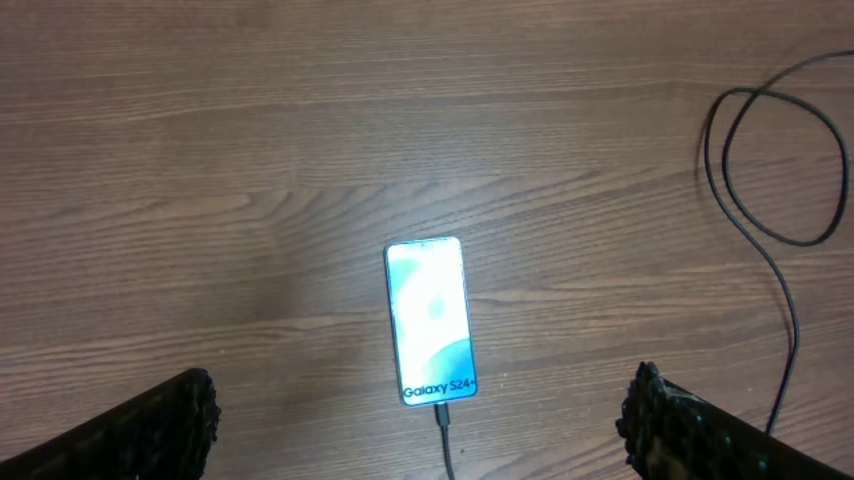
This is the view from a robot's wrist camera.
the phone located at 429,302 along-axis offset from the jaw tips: 286 millimetres
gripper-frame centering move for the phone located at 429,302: right: 1 millimetre; down: 170 millimetres
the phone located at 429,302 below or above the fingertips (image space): above
